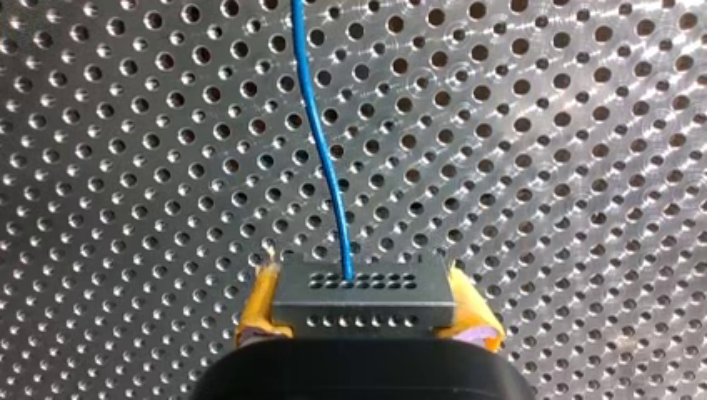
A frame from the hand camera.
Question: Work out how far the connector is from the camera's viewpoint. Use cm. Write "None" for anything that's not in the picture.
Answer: ~11.3 centimetres.

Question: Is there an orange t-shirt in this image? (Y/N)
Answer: N.

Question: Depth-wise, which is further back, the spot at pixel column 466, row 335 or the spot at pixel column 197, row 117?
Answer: The spot at pixel column 197, row 117.

